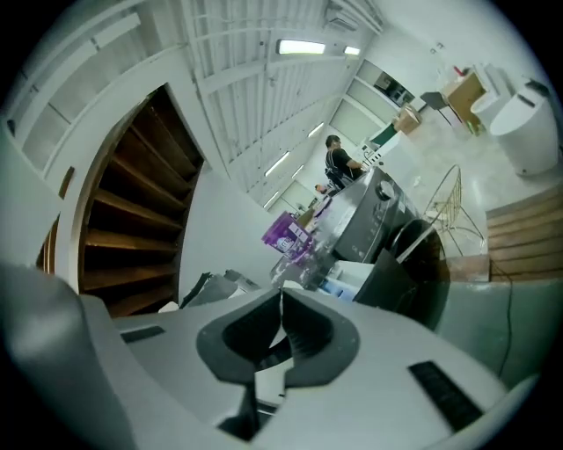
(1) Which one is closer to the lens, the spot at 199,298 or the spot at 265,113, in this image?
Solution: The spot at 199,298
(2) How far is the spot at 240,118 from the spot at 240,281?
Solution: 2.41 m
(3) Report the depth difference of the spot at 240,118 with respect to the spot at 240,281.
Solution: 0.68 m
